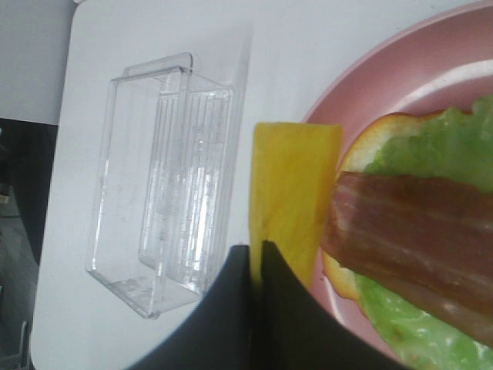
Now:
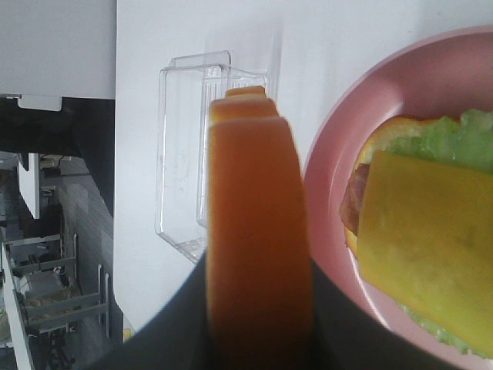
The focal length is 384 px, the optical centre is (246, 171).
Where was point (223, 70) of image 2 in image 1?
[183, 75]
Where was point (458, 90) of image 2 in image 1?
[461, 84]
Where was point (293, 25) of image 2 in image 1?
[265, 32]
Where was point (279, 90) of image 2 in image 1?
[245, 101]
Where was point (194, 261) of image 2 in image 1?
[129, 303]
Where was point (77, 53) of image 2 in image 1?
[20, 70]
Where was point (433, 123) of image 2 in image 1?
[436, 117]
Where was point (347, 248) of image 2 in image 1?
[324, 277]
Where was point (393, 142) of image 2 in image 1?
[385, 143]
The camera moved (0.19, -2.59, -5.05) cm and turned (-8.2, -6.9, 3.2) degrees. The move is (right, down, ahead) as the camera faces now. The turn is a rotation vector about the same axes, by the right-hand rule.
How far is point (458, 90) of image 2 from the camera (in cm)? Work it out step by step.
Match in image 1: (461, 84)
Lens distortion: small
Without the rotation = (461, 84) rotated by (8.2, 6.9, -3.2) degrees = (532, -1)
Parallax in y = -1 − 90 = -91 px
Pixels from centre = -1 − 171 = -172 px
Depth = (focal length × move down − pixels from centre × move ahead) ÷ parallax = (384 × (-2.59) − (-172) × (-5.05)) ÷ (-91) = (-994.56 − 868.6) ÷ (-91) = -1863.16 ÷ (-91) = 20.5 cm
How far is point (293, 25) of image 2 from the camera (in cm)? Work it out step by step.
Match in image 1: (265, 32)
Lens distortion: small
Without the rotation = (265, 32) rotated by (8.2, 6.9, -3.2) degrees = (305, -39)
Parallax in y = -39 − 25 = -64 px
Pixels from centre = -39 − 171 = -210 px
Depth = (focal length × move down − pixels from centre × move ahead) ÷ parallax = (384 × (-2.59) − (-210) × (-5.05)) ÷ (-64) = (-994.56 − 1060.5) ÷ (-64) = -2055.06 ÷ (-64) = 32.1 cm
